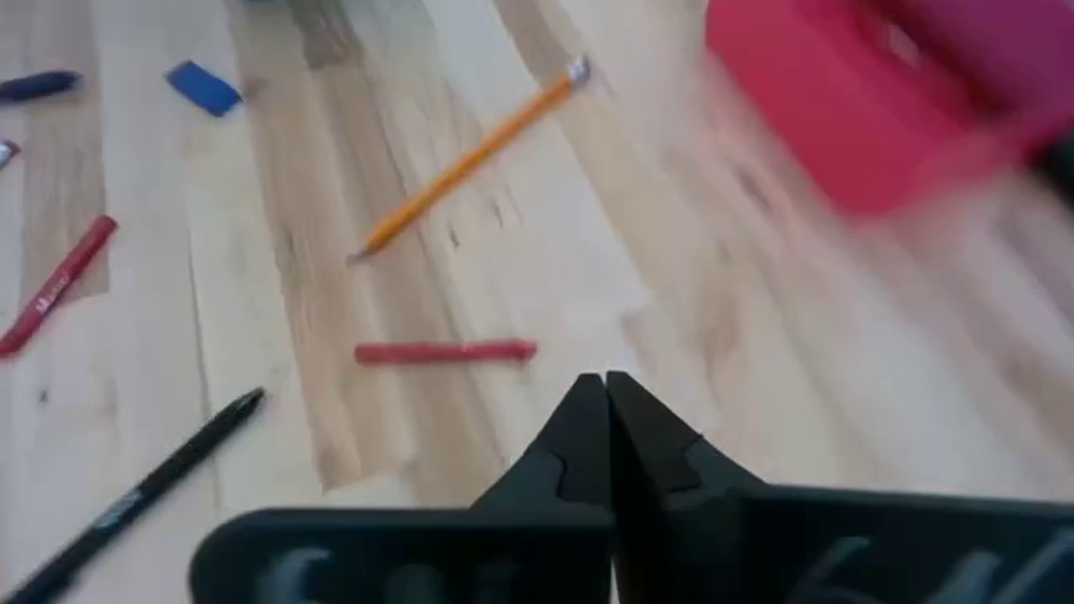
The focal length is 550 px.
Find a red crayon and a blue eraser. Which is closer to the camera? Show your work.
Red crayon: pixel (447, 351), depth ≈ 26.2 cm
Blue eraser: pixel (203, 88), depth ≈ 34.1 cm
Comparison: 26.2 < 34.1
Closer: red crayon
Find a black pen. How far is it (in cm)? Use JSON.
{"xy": [145, 487], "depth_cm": 23.8}
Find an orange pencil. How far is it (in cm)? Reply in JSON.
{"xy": [470, 160], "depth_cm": 30.9}
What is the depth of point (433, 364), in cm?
26.1
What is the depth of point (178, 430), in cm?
25.3
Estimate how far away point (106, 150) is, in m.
0.33
